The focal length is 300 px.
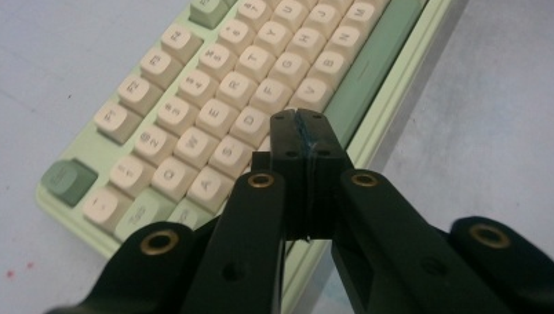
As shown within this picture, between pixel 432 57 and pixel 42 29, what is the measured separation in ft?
1.000

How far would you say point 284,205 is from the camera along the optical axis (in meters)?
0.070

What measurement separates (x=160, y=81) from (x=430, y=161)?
0.151 meters

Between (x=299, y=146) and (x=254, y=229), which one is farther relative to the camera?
(x=299, y=146)

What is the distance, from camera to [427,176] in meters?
0.153

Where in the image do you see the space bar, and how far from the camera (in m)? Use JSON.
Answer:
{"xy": [370, 57], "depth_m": 0.152}

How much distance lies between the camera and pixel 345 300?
13.8 centimetres

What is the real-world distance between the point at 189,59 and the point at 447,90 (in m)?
0.149

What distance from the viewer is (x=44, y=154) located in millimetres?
200

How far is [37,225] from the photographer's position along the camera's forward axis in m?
0.180

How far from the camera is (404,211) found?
0.067 meters

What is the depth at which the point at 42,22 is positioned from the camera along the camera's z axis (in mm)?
253

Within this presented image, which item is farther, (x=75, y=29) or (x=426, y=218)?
(x=75, y=29)

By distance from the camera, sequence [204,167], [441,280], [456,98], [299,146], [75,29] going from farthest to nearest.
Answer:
[75,29]
[456,98]
[204,167]
[299,146]
[441,280]

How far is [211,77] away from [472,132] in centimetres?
14.3

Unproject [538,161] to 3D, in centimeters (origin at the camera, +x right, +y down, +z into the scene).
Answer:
(13.0, 0.2, 14.7)

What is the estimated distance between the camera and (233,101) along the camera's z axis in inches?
6.09

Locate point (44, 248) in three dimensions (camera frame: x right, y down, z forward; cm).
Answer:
(-13.5, 5.3, 17.4)
